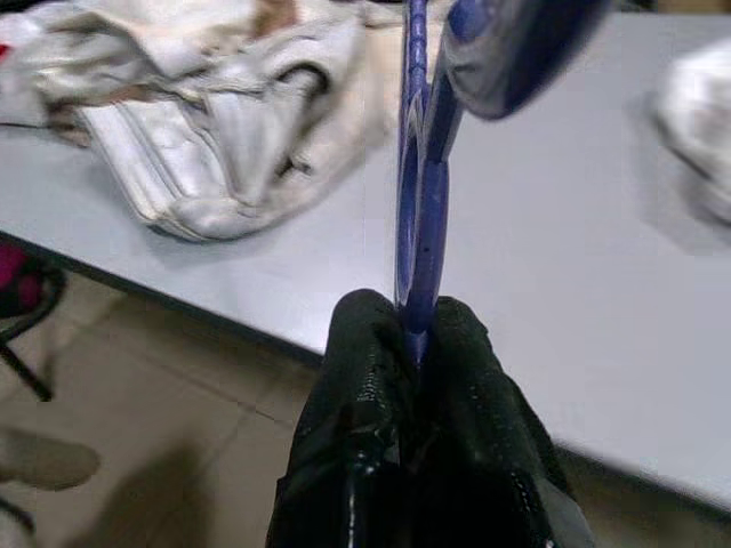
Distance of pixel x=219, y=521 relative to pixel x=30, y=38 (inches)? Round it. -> 31 inches
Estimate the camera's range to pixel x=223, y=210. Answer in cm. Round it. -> 31 centimeters
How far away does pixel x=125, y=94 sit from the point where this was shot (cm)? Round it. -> 45 centimeters
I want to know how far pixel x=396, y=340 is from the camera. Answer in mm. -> 77 millimeters
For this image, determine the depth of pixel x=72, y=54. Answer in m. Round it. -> 0.45 meters
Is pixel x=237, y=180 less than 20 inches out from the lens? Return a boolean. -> True
